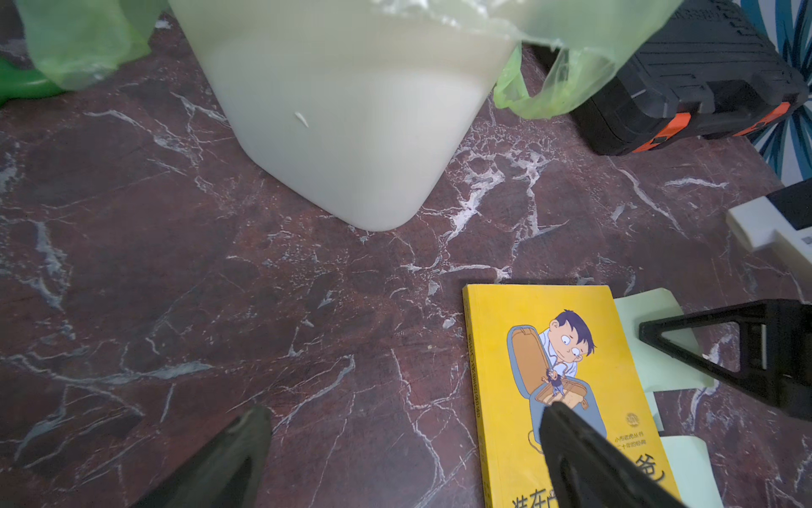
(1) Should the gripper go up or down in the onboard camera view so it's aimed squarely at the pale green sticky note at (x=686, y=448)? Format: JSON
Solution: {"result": "down"}
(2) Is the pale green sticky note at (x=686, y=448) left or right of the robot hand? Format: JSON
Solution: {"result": "right"}
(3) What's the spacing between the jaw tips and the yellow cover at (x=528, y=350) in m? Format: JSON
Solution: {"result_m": 0.182}
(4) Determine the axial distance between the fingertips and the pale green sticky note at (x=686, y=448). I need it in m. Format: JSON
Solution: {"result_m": 0.084}
